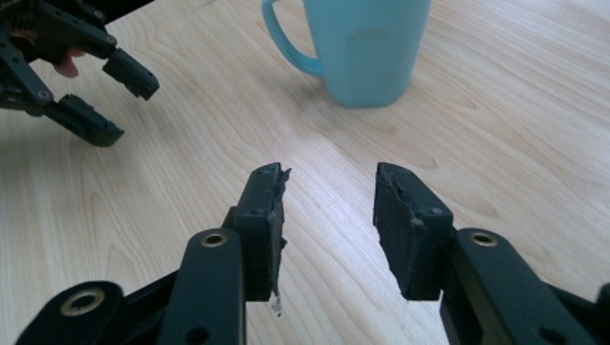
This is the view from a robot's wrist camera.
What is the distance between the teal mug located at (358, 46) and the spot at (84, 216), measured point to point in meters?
0.246 metres.
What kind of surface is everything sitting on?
It is a light-coloured surface with a wood-grain pattern.
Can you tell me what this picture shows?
A black robot gripper is open above a pale wood-grain surface with a teal mug in front of it, and part of another black gripper is visible at the upper left.
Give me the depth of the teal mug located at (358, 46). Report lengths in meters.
0.204 metres.
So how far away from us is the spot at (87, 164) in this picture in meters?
0.278 metres.
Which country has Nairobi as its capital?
Kenya
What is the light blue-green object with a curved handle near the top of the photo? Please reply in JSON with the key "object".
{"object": "mug"}
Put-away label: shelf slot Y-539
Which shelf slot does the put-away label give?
The label gives shelf slot Y-539.
